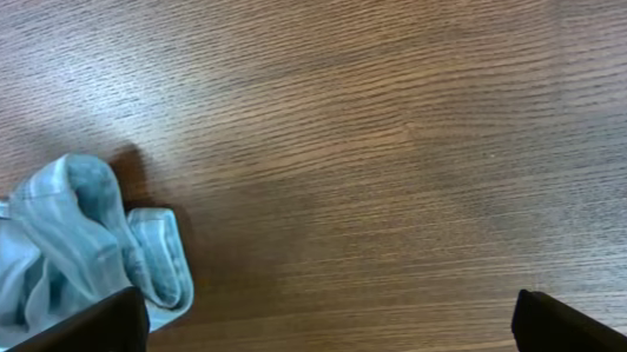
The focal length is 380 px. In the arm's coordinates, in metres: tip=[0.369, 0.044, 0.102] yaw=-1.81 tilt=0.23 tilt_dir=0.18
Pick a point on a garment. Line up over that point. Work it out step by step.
Garment: at (72, 250)
Going straight down, the gripper lands at: (359, 186)
Gap right in the image ≈ -0.152 m
Gap up in the image ≈ -0.034 m
Image right, in the arm's axes = (cos(yaw), sin(yaw)) = (cos(-1.81), sin(-1.81)) = (-0.237, -0.972)
Image up, in the arm's axes = (-sin(yaw), cos(yaw)) = (0.972, -0.237)
Move = gap right × image right + gap up × image up = -0.152 × (-0.237, -0.972) + (-0.034) × (0.972, -0.237) = (0.003, 0.156) m
Target = tip + move = (0.369, 0.044) + (0.003, 0.156) = (0.372, 0.200) m
Distance to move = √(0.003² + 0.156²) = 0.156 m
Lined up before the move (within 0.02 m)? 0.156 ≥ 0.02, so no
